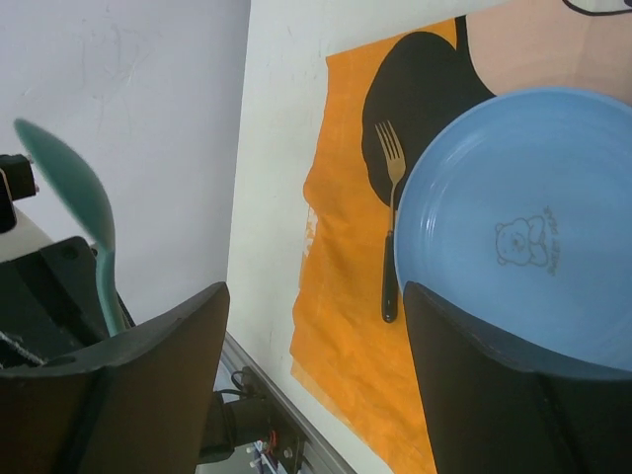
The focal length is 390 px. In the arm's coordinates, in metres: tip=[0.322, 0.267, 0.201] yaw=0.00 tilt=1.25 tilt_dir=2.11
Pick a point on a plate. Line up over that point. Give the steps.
Plate: pixel (514, 227)
Spot straight below the gripper: (551, 278)
Gap right in the image ≈ -0.022 m
Gap up in the image ≈ 0.036 m
Image right, in the arm's axes = (cos(yaw), sin(yaw)) = (cos(0.00), sin(0.00)) = (1.000, 0.000)
Image up, in the arm's axes = (-sin(yaw), cos(yaw)) = (0.000, 1.000)
Move = gap right * image right + gap up * image up = -0.022 * (1.000, 0.000) + 0.036 * (0.000, 1.000) = (-0.022, 0.036) m
Target = tip + move = (0.322, 0.267) + (-0.022, 0.036) = (0.300, 0.303) m
Length of the move = sqrt((-0.022)^2 + 0.036^2) = 0.042 m
Lined up before moving (within 0.02 m)? 0.042 >= 0.02, so no
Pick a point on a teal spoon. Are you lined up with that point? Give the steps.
Teal spoon: pixel (73, 180)
Spot straight below the gripper: (551, 278)
Gap right in the image ≈ 0.005 m, after correcting for the viewing angle (in raw pixels, the point is left of the landing spot)
Gap up in the image ≈ 0.032 m
Image right, in the arm's axes = (cos(yaw), sin(yaw)) = (cos(0.00), sin(0.00)) = (1.000, 0.000)
Image up, in the arm's axes = (-sin(yaw), cos(yaw)) = (0.000, 1.000)
Move = gap right * image right + gap up * image up = 0.005 * (1.000, 0.000) + 0.032 * (0.000, 1.000) = (0.005, 0.032) m
Target = tip + move = (0.322, 0.267) + (0.005, 0.032) = (0.327, 0.299) m
Length of the move = sqrt(0.005^2 + 0.032^2) = 0.032 m
Lined up (within 0.02 m)? 0.032 >= 0.02, so no
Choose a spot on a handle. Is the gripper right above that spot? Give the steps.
Handle: pixel (389, 301)
Spot straight below the gripper: (551, 278)
Gap right in the image ≈ -0.148 m
Gap up in the image ≈ -0.025 m
Image right, in the arm's axes = (cos(yaw), sin(yaw)) = (cos(0.00), sin(0.00)) = (1.000, 0.000)
Image up, in the arm's axes = (-sin(yaw), cos(yaw)) = (0.000, 1.000)
Move = gap right * image right + gap up * image up = -0.148 * (1.000, 0.000) + (-0.025) * (0.000, 1.000) = (-0.148, -0.025) m
Target = tip + move = (0.322, 0.267) + (-0.148, -0.025) = (0.174, 0.242) m
Length of the move = sqrt((-0.148)^2 + (-0.025)^2) = 0.150 m
Lined up (within 0.02 m)? 0.150 >= 0.02, so no
